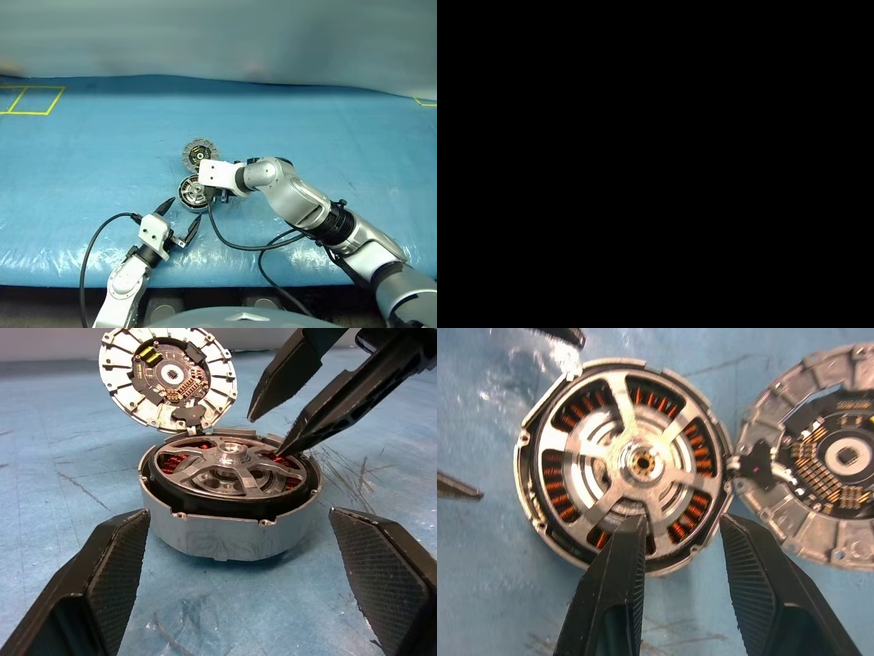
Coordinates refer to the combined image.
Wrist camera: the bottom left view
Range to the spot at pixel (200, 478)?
13.4 cm
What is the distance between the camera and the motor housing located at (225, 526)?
11.1 cm
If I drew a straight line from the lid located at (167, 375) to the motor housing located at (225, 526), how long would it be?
12.5 cm
